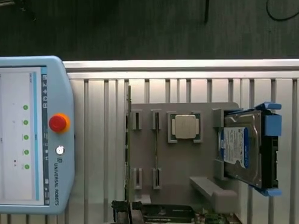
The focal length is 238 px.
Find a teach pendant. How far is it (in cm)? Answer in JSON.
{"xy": [12, 132], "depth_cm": 44.8}
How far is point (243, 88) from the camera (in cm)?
45.1
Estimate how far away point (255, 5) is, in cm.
126.5
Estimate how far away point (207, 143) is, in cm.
44.8
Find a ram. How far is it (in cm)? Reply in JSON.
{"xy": [169, 214], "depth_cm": 39.5}
